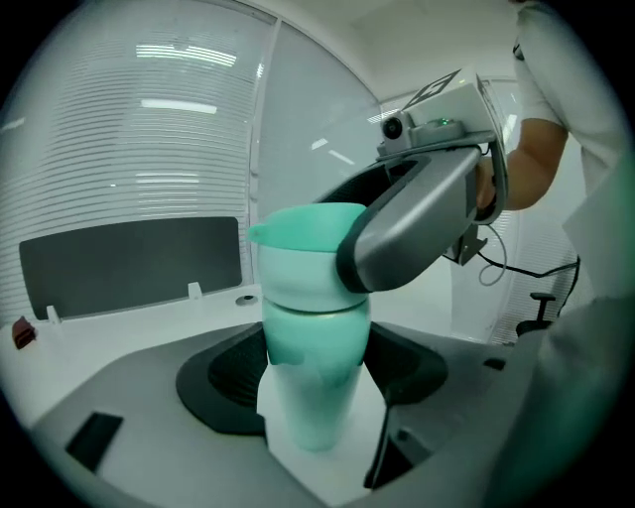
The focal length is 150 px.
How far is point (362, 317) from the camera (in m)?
0.064
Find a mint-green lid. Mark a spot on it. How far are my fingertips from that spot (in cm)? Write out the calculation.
Where the fingertips would meet: pixel (327, 320), depth ≈ 11.0 cm
Mint-green lid: pixel (318, 226), depth ≈ 5.0 cm
Ahead = object depth − fingertip depth = 5.0 − 11.0 = -6.0 cm
Right of the fingertips ≈ -0.7 cm
Down from the fingertips ≈ -6.2 cm
Distance = √(ahead² + right² + down²) = √((-6.0)² + (-0.7)² + (-6.2)²) = 8.7 cm
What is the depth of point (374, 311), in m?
0.364
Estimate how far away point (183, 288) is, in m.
0.359
